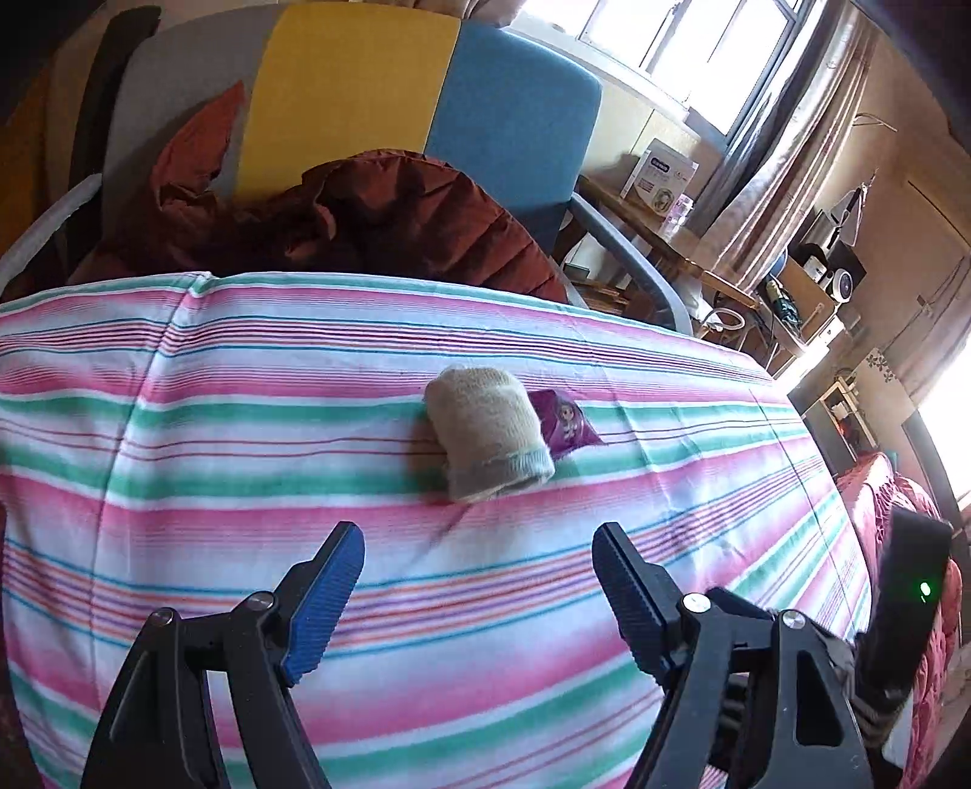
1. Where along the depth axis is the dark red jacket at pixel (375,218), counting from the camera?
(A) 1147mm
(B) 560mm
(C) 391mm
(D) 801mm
C
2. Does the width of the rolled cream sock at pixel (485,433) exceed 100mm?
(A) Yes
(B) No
B
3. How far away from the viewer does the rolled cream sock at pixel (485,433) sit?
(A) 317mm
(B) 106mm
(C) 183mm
C
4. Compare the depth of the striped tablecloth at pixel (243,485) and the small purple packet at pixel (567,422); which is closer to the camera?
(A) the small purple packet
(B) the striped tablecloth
B
